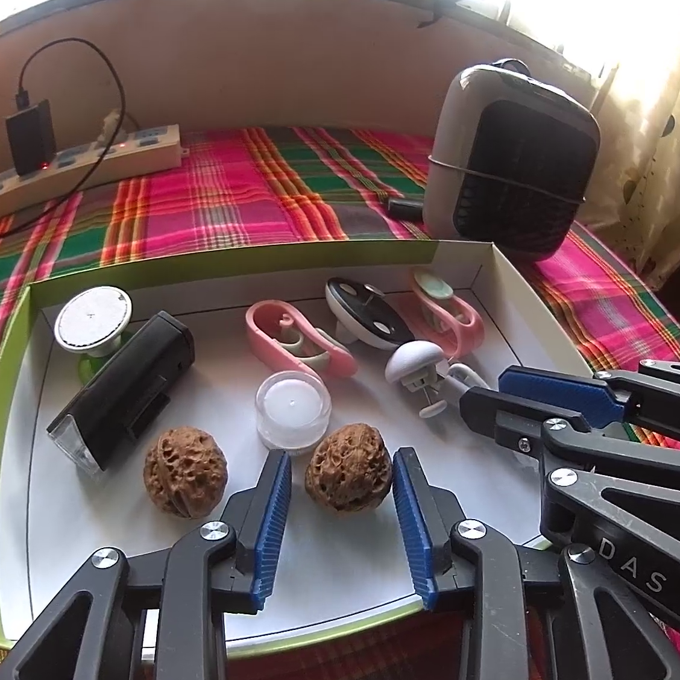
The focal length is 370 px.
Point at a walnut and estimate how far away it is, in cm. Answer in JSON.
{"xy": [349, 469], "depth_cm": 10.4}
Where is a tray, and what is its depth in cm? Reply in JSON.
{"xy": [38, 516], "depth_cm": 9.6}
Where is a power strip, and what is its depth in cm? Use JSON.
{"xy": [148, 151], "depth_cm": 25.4}
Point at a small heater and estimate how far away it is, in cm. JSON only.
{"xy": [513, 154], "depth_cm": 18.1}
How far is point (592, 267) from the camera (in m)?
0.289
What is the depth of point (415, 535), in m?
0.082
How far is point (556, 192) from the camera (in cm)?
19.7
